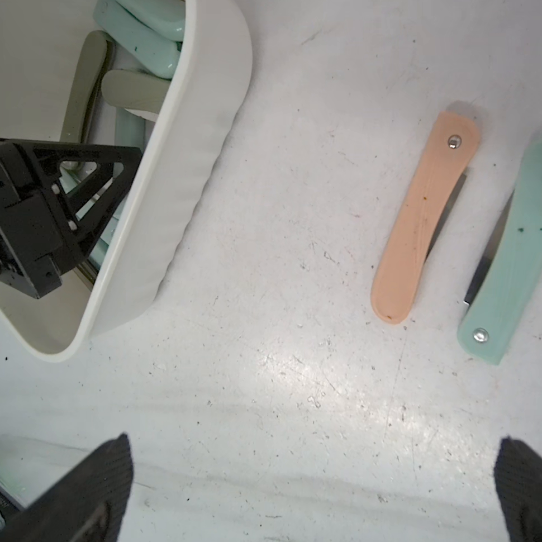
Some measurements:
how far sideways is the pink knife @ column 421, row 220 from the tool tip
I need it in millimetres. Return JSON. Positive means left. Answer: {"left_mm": -51}
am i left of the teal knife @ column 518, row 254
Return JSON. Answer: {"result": true}
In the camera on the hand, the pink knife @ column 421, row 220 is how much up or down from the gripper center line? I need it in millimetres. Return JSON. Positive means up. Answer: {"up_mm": 18}
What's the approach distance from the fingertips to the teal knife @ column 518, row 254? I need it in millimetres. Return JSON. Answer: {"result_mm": 84}
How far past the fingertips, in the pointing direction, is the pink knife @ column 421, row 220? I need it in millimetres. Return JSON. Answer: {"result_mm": 105}
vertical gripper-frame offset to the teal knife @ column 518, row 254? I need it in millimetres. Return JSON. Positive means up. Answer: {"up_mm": 12}
